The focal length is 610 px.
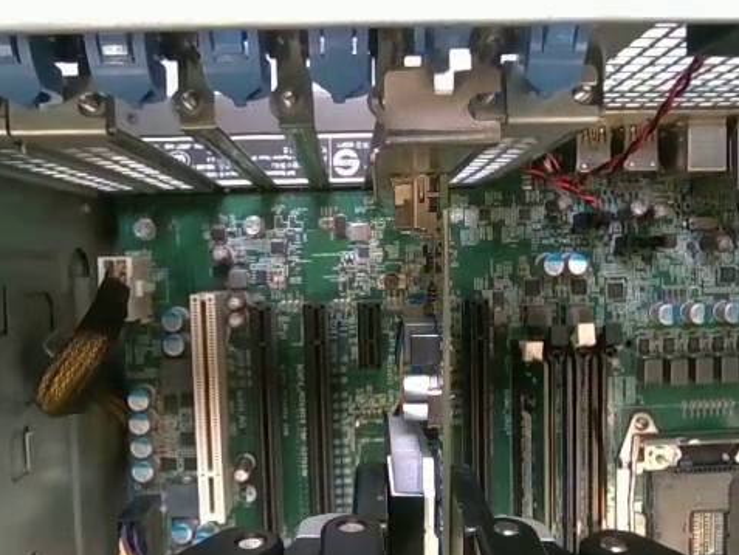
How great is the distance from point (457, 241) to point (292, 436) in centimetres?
10.0

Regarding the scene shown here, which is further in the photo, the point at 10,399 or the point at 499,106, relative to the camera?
the point at 10,399

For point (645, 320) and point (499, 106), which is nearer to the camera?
point (499, 106)

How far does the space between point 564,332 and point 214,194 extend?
0.464 ft

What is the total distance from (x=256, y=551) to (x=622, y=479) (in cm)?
19.1

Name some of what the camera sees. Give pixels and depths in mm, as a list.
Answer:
- blue clips [230, 64]: 113 mm
- gpu [412, 428]: 147 mm
- green main board [340, 306]: 237 mm

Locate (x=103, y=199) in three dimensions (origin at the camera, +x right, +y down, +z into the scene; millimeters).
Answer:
(-102, -30, 233)

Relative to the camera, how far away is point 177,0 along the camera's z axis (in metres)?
0.08

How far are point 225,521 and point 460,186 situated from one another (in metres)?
0.15

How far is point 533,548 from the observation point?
3.86 inches

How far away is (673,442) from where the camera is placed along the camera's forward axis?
23.7 centimetres

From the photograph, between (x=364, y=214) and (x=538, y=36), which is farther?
(x=364, y=214)

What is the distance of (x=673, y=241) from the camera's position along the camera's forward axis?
240mm

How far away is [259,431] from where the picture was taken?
9.24 inches

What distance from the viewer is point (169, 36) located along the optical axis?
11.8 cm

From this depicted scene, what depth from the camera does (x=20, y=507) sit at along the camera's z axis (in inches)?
6.77

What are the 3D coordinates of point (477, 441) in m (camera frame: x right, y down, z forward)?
(0.043, 0.065, 0.239)

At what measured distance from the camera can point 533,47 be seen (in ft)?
0.38
